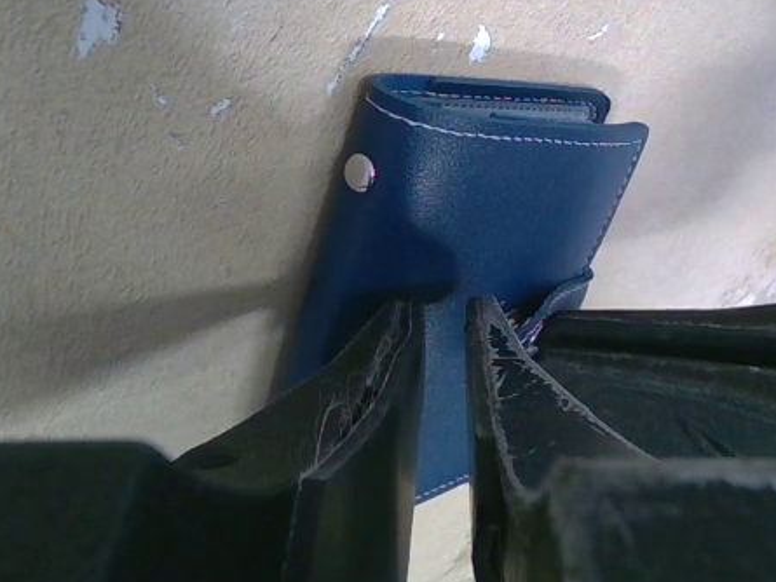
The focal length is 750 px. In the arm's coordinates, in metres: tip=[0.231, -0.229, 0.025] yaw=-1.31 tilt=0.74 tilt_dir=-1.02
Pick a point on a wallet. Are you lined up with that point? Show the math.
Wallet: at (489, 162)
Spot straight below the gripper: (383, 261)
Error right in the image ≈ 0.015 m
Error up in the image ≈ 0.028 m
Image right, in the arm's axes = (cos(yaw), sin(yaw)) = (cos(-1.31), sin(-1.31)) = (0.258, -0.966)
Image up, in the arm's axes = (-sin(yaw), cos(yaw)) = (0.966, 0.258)
Move = error right · image right + error up · image up = 0.015 · (0.258, -0.966) + 0.028 · (0.966, 0.258) = (0.031, -0.007) m
Target = tip + move = (0.231, -0.229) + (0.031, -0.007) = (0.262, -0.236) m
Distance to move = √(0.031² + (-0.007)²) = 0.032 m
Lined up (within 0.02 m)? 0.032 ≥ 0.02, so no
